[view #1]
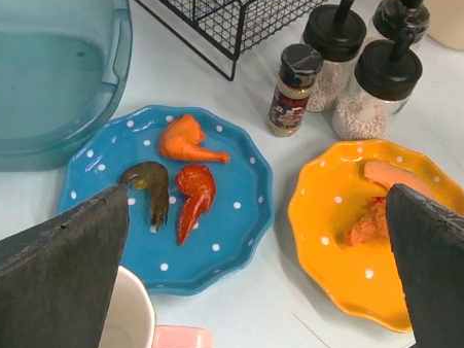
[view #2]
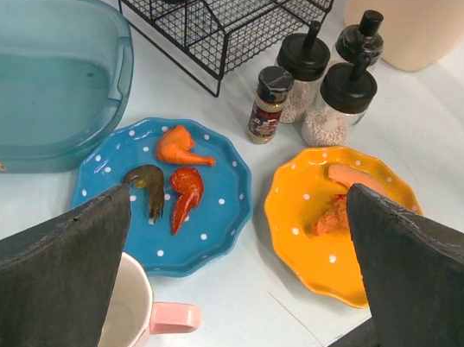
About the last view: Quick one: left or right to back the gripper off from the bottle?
left
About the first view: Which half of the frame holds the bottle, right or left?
right
